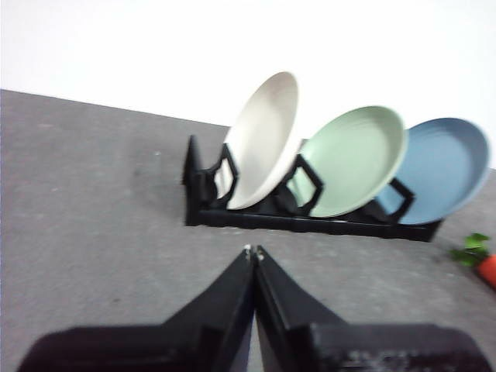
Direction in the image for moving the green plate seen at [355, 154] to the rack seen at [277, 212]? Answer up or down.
down
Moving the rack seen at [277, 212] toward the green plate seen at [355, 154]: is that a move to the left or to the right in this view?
right
